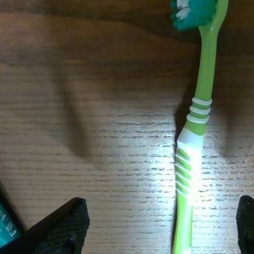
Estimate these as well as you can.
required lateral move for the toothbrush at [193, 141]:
Right
